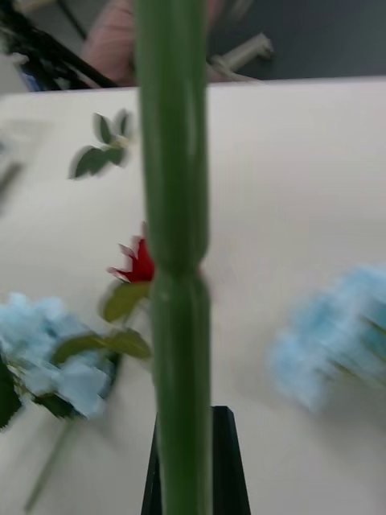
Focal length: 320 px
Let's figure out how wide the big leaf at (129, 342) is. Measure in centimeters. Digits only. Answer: 2.4
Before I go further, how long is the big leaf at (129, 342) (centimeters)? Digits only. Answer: 3.9
